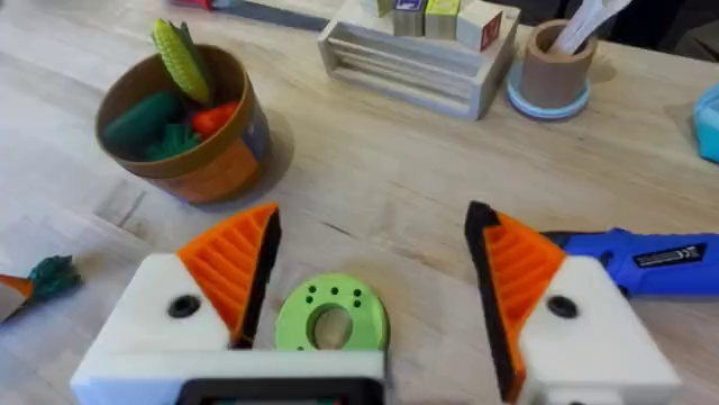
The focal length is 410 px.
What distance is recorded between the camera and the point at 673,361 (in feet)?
0.97

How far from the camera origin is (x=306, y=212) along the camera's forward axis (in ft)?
1.31

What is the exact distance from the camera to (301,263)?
374mm

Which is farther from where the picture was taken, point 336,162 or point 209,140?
point 336,162

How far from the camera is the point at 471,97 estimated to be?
39.6 centimetres

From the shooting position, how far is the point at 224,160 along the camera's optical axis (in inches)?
14.02

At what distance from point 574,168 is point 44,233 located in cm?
53.8

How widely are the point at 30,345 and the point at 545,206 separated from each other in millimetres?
482

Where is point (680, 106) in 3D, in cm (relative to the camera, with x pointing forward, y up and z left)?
(39.5, 8.7, -30.5)

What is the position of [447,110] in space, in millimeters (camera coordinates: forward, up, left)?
(429, 89, -87)

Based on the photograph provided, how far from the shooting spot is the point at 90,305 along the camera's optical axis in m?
0.38

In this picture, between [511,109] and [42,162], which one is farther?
[42,162]

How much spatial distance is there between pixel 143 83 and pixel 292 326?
10.75 inches

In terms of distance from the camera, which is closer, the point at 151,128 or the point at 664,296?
the point at 664,296

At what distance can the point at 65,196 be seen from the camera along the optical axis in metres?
0.45

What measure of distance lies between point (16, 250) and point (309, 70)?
36.7cm

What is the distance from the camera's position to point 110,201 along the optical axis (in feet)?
1.44
